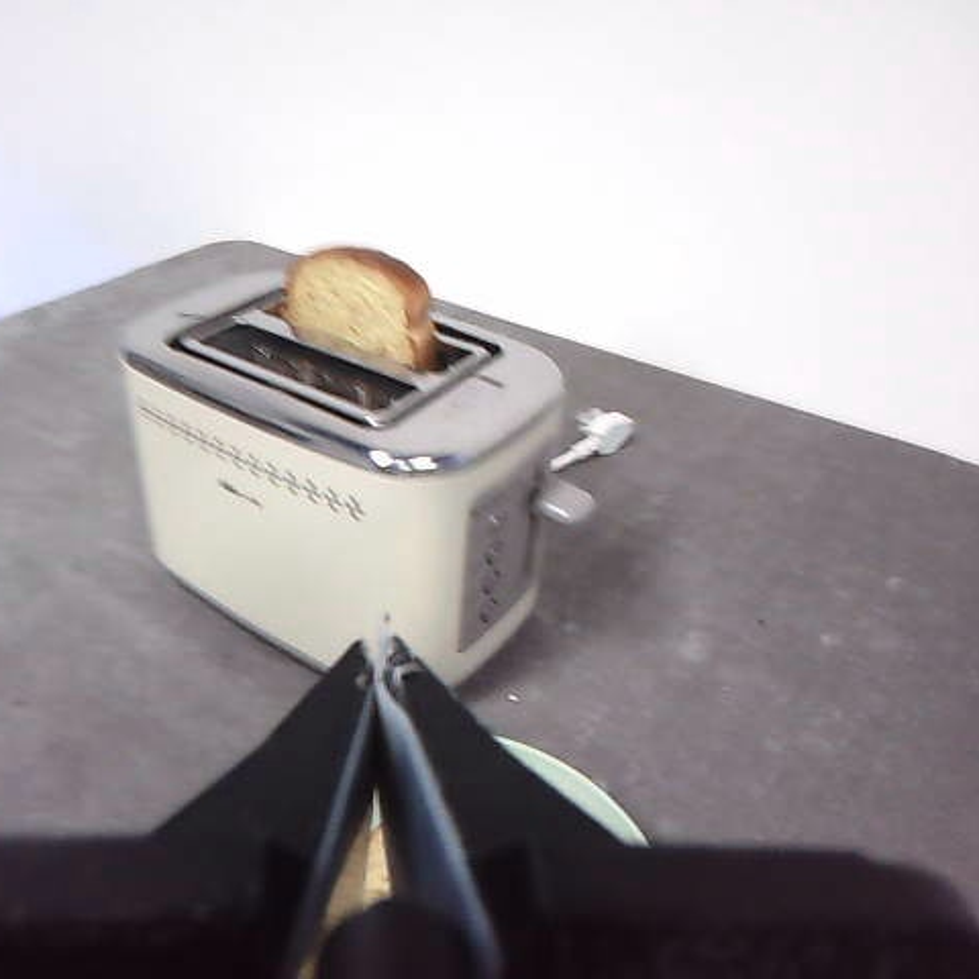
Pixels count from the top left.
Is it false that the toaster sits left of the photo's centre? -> no
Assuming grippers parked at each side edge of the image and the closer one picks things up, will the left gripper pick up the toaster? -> yes
